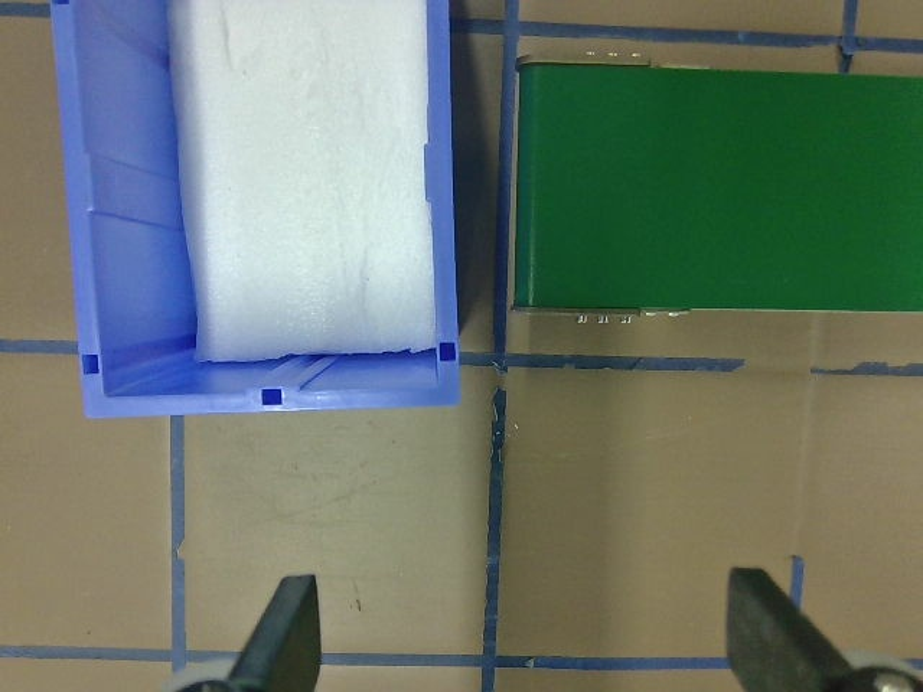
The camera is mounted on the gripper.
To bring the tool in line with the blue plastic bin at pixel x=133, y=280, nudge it left.
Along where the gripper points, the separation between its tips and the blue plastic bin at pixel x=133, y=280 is 24.1 cm.
